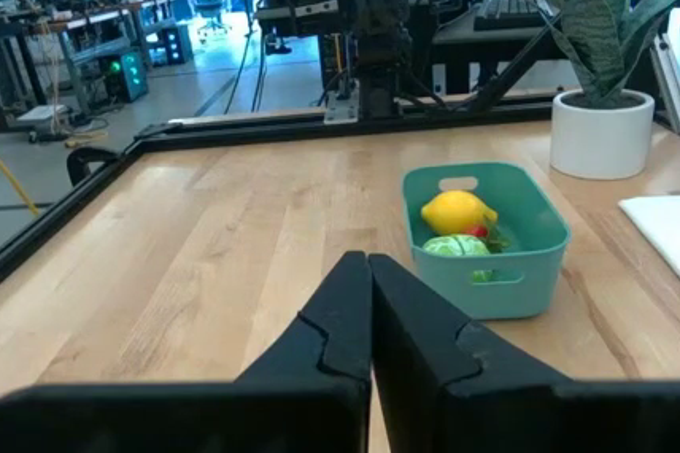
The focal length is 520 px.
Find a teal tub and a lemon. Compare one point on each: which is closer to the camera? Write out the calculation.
Teal tub: pixel (509, 294), depth ≈ 33.0 cm
Lemon: pixel (456, 210), depth ≈ 41.3 cm
Depths: 33.0 < 41.3
Answer: teal tub
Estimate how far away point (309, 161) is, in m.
0.682
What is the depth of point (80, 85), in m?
4.131
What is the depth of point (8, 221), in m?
2.675
